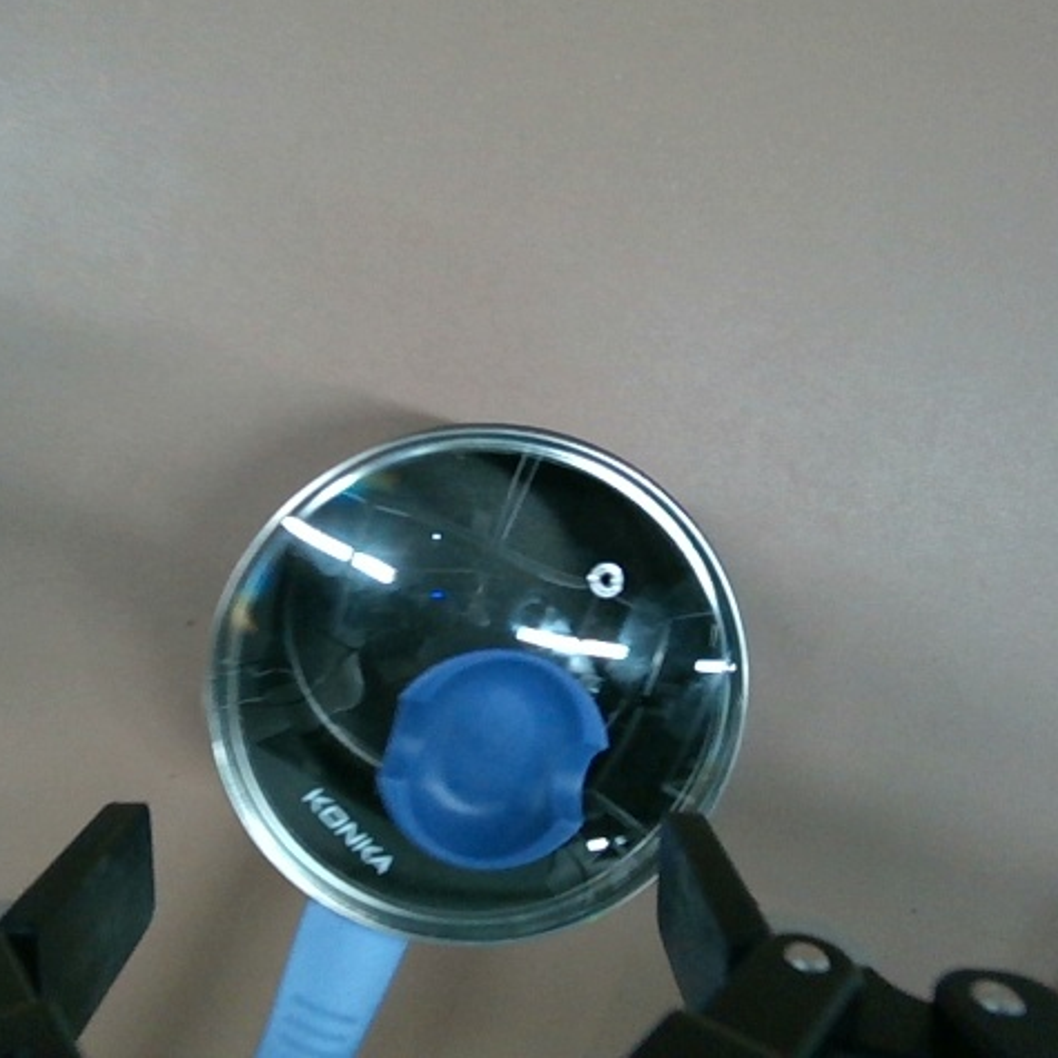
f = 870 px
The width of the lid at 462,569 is 0.176 meters.
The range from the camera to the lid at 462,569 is 0.318 meters.
